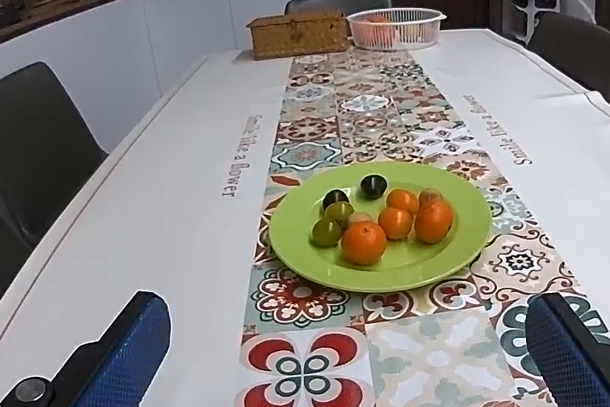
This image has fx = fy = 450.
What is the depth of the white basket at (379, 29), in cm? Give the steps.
Physical span ~ 23.4 cm
Edges: (350, 29), (438, 29)
Span in the image = 438 - 350 = 88 px
Distance = focal length * physical span / span in the image = 450 * 23.4 / 88 = 119.7 cm
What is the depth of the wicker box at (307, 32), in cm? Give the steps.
Physical span ~ 25.4 cm
Edges: (251, 38), (346, 29)
Span in the image = sqrt((346 - 251)**2 + (38 - 29)**2) = 95 px
Distance = focal length * physical span / span in the image = 450 * 25.4 / 95 = 120.3 cm
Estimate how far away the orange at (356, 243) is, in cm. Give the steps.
Physical span ~ 4.0 cm
Edges: (341, 243), (386, 243)
Span in the image = 386 - 341 = 45 px
Distance = focal length * physical span / span in the image = 450 * 4.0 / 45 = 40.0 cm
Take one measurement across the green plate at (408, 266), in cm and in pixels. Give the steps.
Physical span ~ 21.6 cm
Edges: (269, 227), (490, 227)
Span in the image = 490 - 269 = 221 px
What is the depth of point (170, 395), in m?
0.291
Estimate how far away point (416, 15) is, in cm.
127.1
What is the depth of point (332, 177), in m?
0.529
